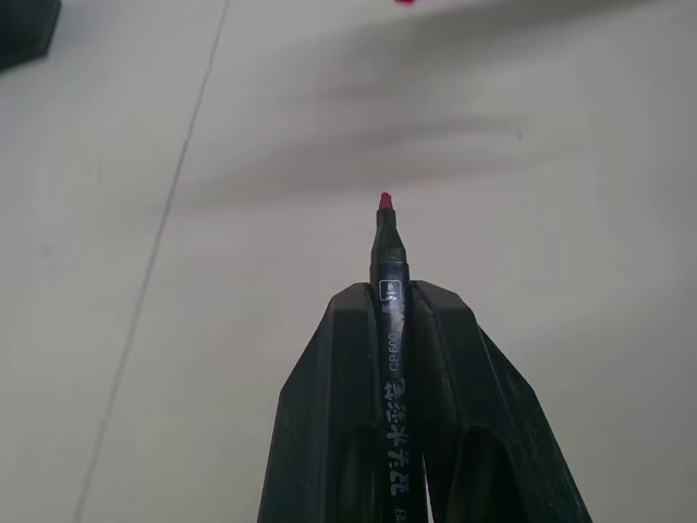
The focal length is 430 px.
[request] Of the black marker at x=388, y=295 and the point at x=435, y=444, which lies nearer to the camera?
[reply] the point at x=435, y=444
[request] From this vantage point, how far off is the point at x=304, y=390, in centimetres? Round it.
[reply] around 6 centimetres
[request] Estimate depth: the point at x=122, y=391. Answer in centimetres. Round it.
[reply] around 24 centimetres
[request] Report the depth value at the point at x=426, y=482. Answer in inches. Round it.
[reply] around 3 inches
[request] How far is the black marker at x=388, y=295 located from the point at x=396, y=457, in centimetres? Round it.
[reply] around 3 centimetres
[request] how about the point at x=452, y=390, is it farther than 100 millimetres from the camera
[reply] nope
